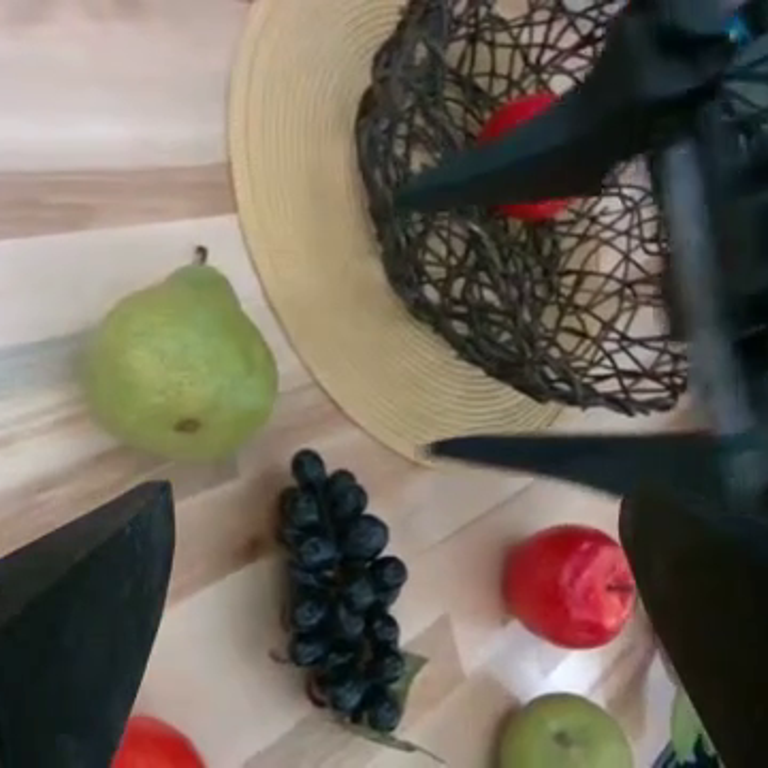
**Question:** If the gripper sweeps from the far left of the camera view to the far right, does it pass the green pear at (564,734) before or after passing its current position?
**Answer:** after

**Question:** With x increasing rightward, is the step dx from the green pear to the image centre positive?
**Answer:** no

